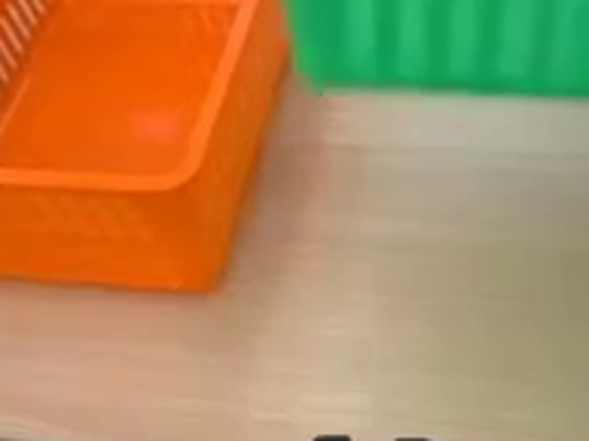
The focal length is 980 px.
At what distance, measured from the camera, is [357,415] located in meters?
0.233

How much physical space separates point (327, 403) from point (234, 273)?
50mm

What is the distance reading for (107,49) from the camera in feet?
1.118

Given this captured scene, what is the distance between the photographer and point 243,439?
0.766ft

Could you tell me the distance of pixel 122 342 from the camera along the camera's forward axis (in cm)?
25.9

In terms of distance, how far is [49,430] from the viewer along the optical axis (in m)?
0.244

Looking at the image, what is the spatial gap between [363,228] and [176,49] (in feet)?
0.345

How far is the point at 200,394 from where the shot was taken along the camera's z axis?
244 millimetres

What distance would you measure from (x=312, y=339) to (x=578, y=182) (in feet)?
0.283

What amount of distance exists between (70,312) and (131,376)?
3.0 centimetres

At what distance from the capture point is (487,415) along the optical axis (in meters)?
0.228

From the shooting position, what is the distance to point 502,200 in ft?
0.890

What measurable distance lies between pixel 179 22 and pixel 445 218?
0.130m

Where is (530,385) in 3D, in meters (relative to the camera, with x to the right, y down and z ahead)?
(0.056, 0.040, 0.232)

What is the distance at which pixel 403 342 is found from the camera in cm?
24.5

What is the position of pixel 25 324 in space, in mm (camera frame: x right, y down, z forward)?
(-74, 29, 268)

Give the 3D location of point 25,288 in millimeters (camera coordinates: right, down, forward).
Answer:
(-76, 20, 277)

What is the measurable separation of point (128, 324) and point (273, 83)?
3.43 inches
